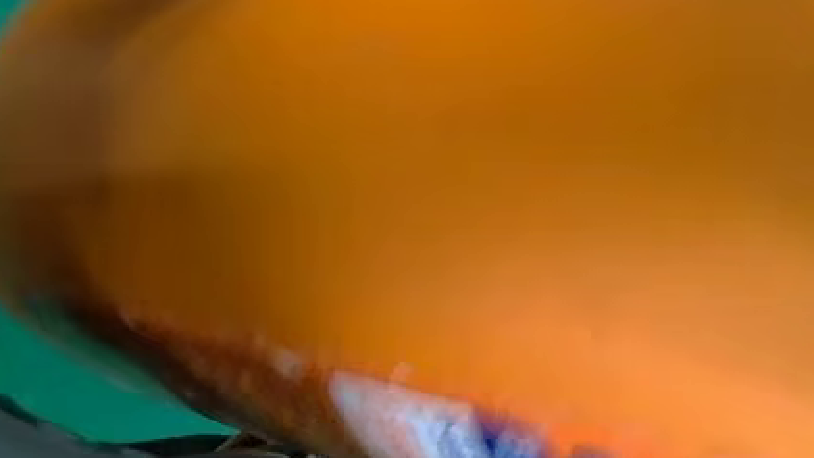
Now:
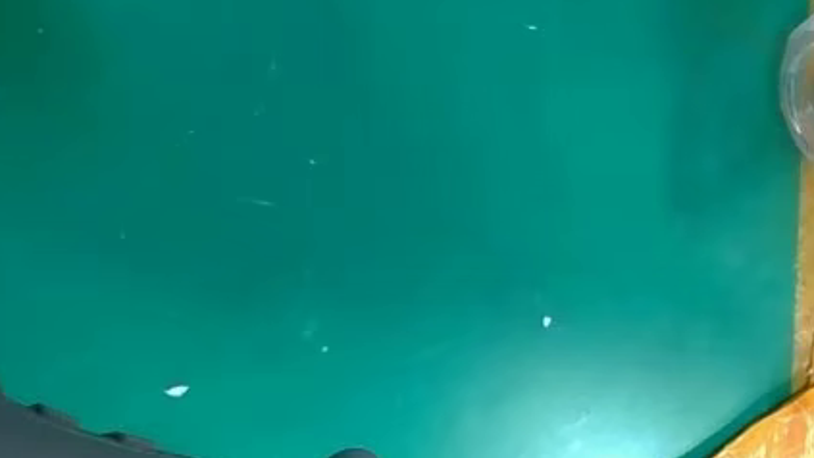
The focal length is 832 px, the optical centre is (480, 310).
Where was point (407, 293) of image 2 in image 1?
[147, 418]
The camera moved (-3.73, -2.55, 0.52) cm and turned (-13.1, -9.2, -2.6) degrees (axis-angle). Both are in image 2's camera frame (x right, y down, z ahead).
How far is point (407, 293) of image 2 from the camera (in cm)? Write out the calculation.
In image 1: (147, 418)
Lens distortion: small
Without the rotation = (147, 418) rotated by (13.1, 9.2, 2.6) degrees = (295, 214)
Disparity in x = 295 - 407 = -112 px
Pixels from centre = 295 - 480 = -185 px
Depth = (focal length * move right - pixels from centre * move ahead) / disparity = (832 * (-3.73) - (-185) * 0.52) / (-112) = (-3103.36 - (-96.2)) / (-112) = -3007.16 / (-112) = 26.8 cm
